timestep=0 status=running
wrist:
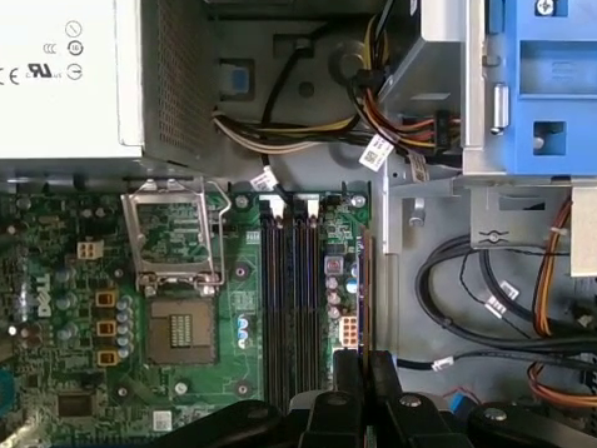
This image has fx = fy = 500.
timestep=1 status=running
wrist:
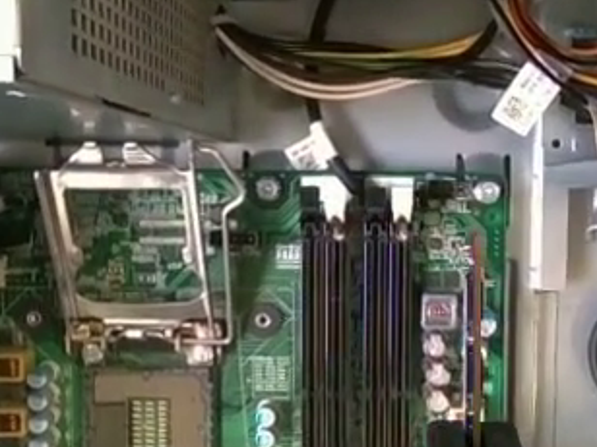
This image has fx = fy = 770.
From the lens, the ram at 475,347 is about 253 mm away.
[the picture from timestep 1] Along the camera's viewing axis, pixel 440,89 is 257 mm out.
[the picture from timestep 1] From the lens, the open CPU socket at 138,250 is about 260 mm away.
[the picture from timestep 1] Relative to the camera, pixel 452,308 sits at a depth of 244 mm.
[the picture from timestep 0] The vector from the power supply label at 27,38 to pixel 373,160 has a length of 177 mm.
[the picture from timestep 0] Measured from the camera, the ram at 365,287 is 307 mm away.
